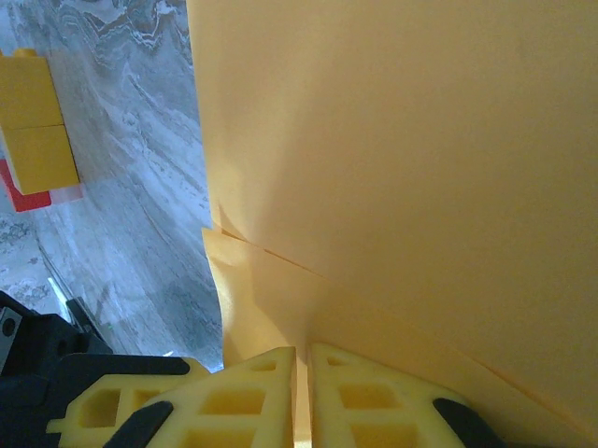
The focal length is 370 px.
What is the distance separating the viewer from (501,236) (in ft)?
0.170

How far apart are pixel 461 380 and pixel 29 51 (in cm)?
26.6

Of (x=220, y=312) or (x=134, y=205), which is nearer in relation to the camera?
(x=220, y=312)

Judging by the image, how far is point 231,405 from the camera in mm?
72

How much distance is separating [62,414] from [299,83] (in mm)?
110

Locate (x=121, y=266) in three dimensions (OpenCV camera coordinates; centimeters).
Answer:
(-10.9, 2.6, 22.1)

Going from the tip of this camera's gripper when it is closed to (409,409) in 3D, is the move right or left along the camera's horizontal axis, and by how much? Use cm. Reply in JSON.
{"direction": "right", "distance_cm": 1.7}

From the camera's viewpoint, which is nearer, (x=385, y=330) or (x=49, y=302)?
(x=385, y=330)

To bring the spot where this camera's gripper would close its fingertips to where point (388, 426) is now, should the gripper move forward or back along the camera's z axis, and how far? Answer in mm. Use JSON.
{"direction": "back", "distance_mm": 36}

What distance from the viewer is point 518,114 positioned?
46mm

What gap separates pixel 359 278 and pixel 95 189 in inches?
7.70

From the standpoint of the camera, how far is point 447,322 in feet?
0.205

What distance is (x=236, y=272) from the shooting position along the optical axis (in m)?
0.106

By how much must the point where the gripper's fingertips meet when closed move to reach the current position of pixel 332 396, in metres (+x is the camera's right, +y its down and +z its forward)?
(0.005, -0.005, -0.028)

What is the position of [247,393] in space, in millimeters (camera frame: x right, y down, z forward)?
(-10, 33, 71)

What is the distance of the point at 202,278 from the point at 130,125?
0.068 meters

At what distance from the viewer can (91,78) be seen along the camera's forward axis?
16.3cm

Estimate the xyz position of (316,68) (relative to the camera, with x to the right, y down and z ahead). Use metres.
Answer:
(0.003, -0.029, 0.067)

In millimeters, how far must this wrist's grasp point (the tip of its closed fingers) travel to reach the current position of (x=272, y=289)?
20

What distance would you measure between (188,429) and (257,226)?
51 millimetres

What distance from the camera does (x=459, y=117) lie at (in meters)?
0.051

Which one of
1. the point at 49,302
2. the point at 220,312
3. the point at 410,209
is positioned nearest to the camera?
the point at 410,209

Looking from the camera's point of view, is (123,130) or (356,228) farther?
(123,130)

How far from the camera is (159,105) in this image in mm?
120

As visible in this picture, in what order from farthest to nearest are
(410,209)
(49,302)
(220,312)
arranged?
1. (49,302)
2. (220,312)
3. (410,209)

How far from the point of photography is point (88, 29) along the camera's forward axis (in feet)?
0.486

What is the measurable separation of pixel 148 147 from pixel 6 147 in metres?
0.136
